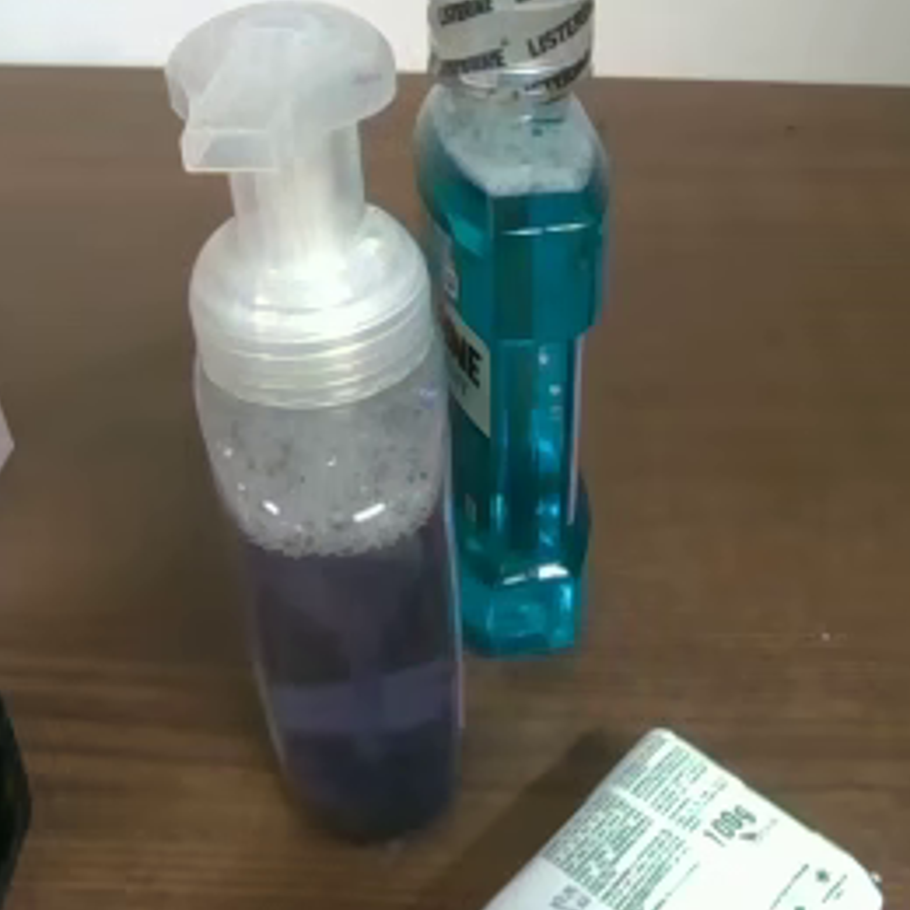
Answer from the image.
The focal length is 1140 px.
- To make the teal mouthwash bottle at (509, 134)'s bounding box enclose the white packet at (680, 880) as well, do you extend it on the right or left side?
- Right
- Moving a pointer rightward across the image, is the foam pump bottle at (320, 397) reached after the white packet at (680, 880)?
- No
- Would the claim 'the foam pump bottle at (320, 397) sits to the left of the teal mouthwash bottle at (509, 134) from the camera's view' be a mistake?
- No
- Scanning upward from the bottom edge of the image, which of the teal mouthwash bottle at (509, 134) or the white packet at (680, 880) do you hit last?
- The teal mouthwash bottle
